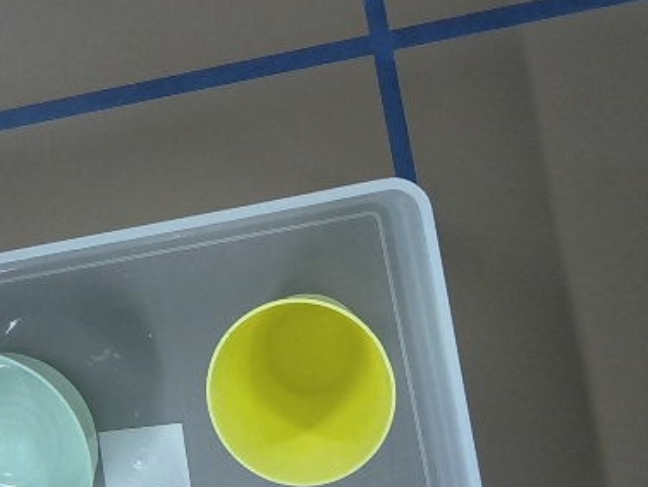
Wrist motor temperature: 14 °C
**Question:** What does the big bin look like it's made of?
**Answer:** It seems to be made of translucent plastic.

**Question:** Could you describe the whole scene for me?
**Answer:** A pale, translucent bin sits on a brownish surface marked with crossing strips of blue tape. Inside the bin are a yellow cup, part of a mint-green round container and a small white square.

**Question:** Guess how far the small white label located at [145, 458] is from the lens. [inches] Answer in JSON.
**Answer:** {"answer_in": 16.3}

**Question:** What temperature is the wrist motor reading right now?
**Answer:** 14 °C

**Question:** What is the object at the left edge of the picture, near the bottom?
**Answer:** It's a round, mint-green container that looks like a bowl or cup, partly cut off by the edge of the picture.

